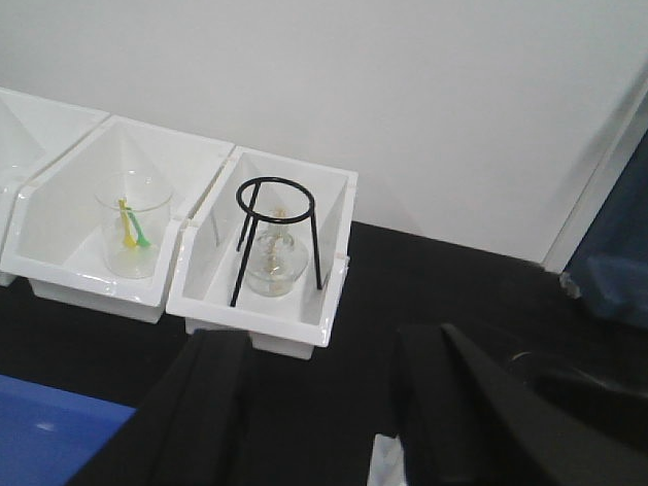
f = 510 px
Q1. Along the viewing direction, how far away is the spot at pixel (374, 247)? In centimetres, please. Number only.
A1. 70.9

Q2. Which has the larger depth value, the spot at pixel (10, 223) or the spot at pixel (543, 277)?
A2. spot at pixel (543, 277)

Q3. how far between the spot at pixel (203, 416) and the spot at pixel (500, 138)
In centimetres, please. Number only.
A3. 63.2

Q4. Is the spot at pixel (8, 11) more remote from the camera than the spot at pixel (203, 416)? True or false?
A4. true

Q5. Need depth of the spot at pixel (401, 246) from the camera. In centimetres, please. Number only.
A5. 72.1

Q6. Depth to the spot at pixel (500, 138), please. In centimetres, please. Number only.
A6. 64.7

